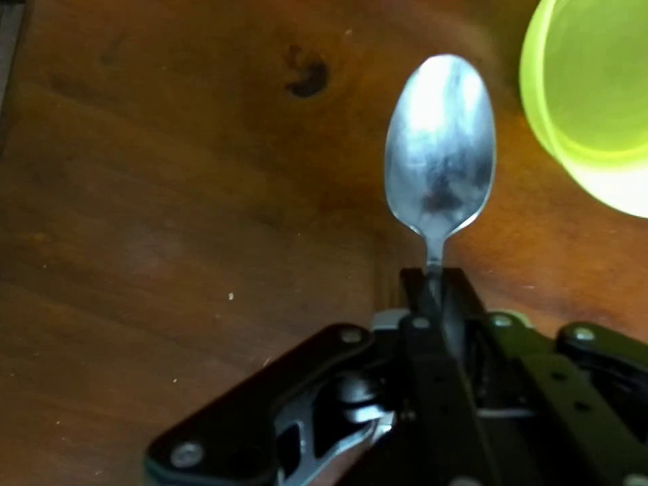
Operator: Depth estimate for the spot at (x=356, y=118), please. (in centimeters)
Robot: roughly 22.3 cm
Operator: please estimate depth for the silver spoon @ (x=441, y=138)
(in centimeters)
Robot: roughly 15.4 cm
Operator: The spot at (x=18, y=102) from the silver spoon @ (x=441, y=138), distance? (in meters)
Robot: roughly 0.183 m
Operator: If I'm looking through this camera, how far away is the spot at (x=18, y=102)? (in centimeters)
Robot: roughly 22.0 cm
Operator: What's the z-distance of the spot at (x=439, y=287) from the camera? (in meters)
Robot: roughly 0.163 m
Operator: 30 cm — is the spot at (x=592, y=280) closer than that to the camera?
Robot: yes
